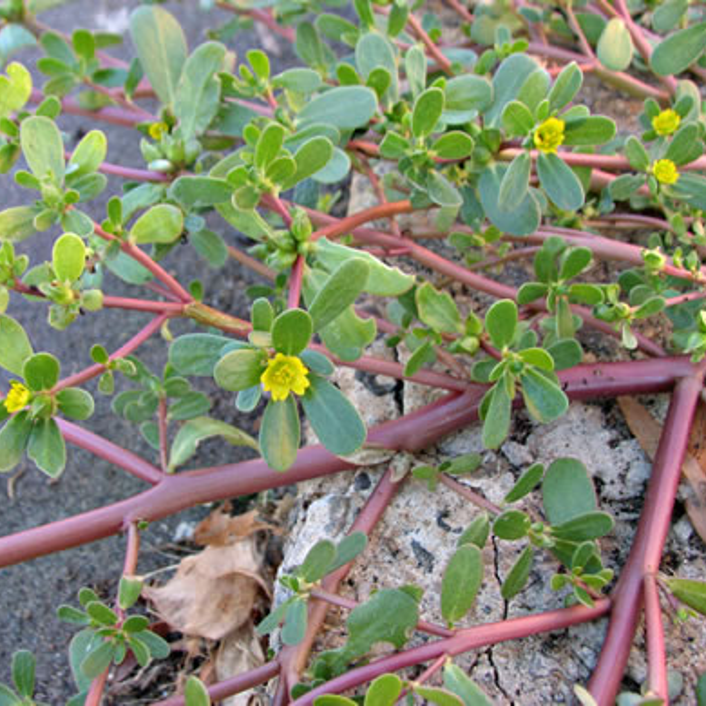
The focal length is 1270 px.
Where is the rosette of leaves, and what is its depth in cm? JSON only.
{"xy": [254, 366], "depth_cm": 19.4}
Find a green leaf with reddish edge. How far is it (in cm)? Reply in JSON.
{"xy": [160, 49], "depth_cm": 24.4}
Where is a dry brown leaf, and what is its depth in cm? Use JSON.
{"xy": [703, 498], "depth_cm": 23.3}
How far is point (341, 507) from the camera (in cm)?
25.1
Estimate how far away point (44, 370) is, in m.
0.205
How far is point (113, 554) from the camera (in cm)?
27.5
